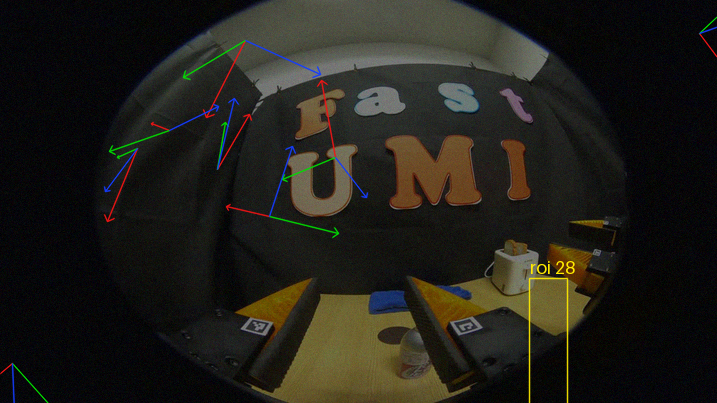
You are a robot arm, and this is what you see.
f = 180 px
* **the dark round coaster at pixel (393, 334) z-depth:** 33.4 centimeters.
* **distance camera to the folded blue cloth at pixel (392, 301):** 51.2 centimeters.
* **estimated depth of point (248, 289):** 65.6 centimeters.
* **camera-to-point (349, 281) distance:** 63.4 centimeters.
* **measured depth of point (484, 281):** 56.7 centimeters.
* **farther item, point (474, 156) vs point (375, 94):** Point (375, 94).
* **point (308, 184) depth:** 68.1 centimeters.
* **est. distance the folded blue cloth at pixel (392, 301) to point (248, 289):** 66.8 centimeters.
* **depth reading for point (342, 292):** 63.7 centimeters.
